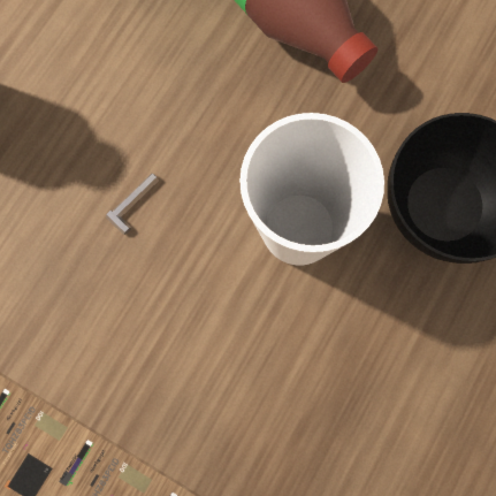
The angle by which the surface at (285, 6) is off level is 48°.
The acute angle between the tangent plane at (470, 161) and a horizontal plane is 49°.
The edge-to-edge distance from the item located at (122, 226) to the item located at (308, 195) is 2.8 in.
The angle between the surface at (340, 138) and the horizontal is 84°.
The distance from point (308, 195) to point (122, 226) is 4.7 in.
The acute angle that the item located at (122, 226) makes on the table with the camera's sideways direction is 46°.
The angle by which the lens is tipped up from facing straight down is 10°.
